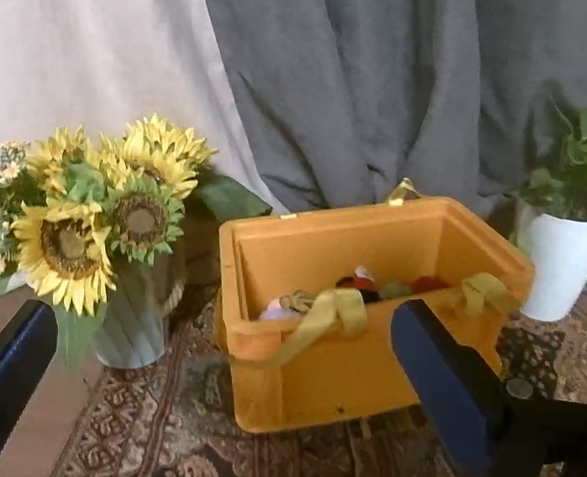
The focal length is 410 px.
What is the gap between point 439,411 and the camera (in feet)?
0.291

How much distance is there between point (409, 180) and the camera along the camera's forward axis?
48.7 centimetres

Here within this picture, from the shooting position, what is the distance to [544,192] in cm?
41.0

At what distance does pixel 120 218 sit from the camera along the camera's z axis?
302 millimetres

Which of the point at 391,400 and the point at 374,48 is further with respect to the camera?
the point at 374,48

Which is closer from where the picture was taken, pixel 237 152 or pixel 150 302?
pixel 150 302

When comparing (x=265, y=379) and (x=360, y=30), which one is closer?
(x=265, y=379)

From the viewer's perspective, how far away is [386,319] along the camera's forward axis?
1.052ft

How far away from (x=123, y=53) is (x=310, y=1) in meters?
0.232

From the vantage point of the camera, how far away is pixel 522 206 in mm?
457

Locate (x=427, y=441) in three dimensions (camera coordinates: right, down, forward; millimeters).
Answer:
(137, 199, 349)

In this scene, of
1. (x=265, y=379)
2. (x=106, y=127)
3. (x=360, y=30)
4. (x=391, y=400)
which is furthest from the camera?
(x=106, y=127)

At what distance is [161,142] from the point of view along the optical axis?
38.7cm

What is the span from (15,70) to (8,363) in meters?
0.475

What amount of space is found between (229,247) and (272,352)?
0.139 meters

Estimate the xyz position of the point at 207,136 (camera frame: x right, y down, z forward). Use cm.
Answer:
(-10.4, -12.4, 47.9)

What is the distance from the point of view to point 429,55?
0.442 m

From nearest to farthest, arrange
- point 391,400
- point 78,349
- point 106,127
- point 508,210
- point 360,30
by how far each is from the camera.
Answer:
point 78,349
point 391,400
point 360,30
point 106,127
point 508,210

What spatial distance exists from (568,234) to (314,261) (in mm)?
317

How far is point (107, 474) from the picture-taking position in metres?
0.308

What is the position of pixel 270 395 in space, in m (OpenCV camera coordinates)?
(-0.016, 0.141, 0.346)

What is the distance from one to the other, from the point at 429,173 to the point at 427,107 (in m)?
0.088

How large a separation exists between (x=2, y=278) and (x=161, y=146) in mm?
206
